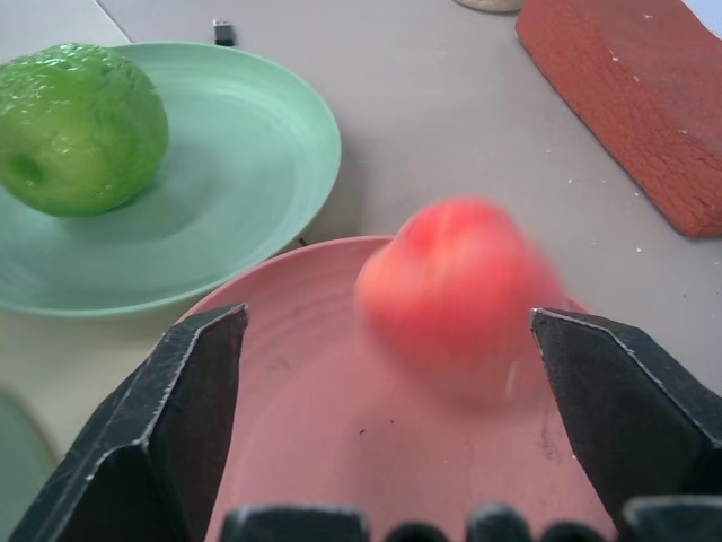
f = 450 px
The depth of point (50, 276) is 18.6 cm.
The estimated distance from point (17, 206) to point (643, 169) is 33.6 cm.
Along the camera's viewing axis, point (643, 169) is 25.9 cm out.
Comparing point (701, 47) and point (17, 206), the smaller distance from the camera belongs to point (17, 206).
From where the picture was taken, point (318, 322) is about 18.5 cm away.
